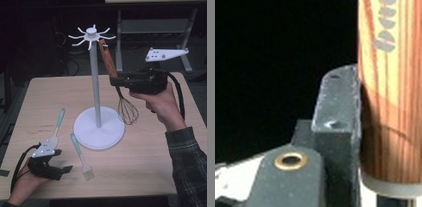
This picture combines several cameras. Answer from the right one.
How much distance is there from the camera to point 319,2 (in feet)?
3.60

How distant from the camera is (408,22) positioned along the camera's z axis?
0.08 metres

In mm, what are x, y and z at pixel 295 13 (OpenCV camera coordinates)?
(-62, -252, 1099)

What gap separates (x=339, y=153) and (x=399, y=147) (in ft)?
0.07

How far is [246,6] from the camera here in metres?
1.05

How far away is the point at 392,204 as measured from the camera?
0.09m

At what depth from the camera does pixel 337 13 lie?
1128 mm

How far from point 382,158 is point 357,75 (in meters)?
0.02

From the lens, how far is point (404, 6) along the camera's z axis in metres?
0.08

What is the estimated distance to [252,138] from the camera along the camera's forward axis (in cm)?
127.6

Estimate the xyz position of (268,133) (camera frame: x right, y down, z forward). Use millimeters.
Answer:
(-154, 92, 1280)

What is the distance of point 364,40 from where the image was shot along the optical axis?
0.294ft

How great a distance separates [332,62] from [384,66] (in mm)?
1123

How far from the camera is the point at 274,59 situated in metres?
1.15

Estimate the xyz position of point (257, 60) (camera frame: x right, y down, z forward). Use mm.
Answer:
(-171, -124, 1144)
